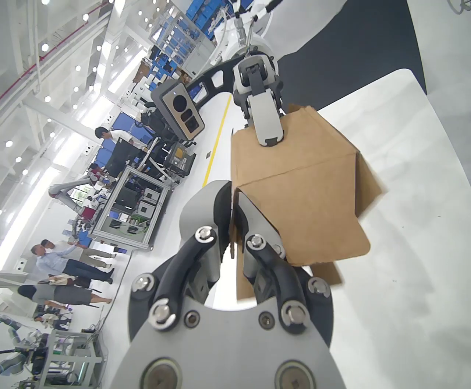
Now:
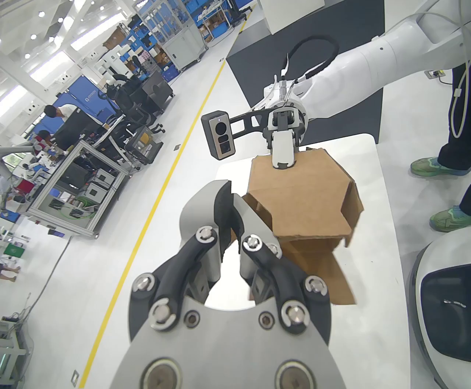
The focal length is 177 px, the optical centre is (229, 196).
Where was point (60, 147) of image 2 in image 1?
[112, 175]
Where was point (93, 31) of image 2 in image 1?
[123, 72]
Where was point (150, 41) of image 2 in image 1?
[171, 66]
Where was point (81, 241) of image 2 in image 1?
[140, 254]
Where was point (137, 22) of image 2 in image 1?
[156, 52]
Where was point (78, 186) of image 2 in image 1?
[132, 206]
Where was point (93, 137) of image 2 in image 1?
[136, 161]
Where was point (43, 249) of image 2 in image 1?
[111, 266]
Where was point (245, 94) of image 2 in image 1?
hidden
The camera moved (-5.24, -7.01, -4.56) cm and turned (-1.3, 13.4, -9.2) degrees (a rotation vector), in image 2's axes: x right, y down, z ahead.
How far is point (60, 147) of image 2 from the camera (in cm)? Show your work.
Same point in image 1: (112, 175)
Lens distortion: too large to triangulate
Depth by eye ≈ 256.2 cm
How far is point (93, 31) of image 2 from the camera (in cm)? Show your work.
Same point in image 1: (123, 72)
Lens distortion: too large to triangulate
Depth by eye ≈ 578.6 cm
